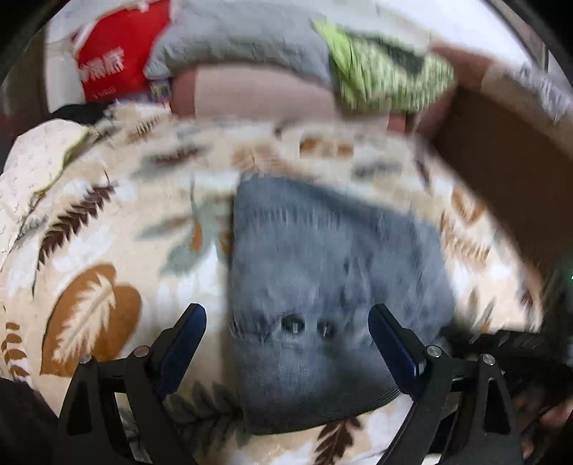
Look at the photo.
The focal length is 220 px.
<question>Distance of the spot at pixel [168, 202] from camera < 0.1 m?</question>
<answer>no</answer>
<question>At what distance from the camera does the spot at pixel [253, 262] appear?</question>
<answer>Seen from the camera, the spot at pixel [253, 262] lies at a depth of 0.162 m.</answer>
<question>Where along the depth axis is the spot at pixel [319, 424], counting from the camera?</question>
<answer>The photo places the spot at pixel [319, 424] at a depth of 0.095 m.</answer>
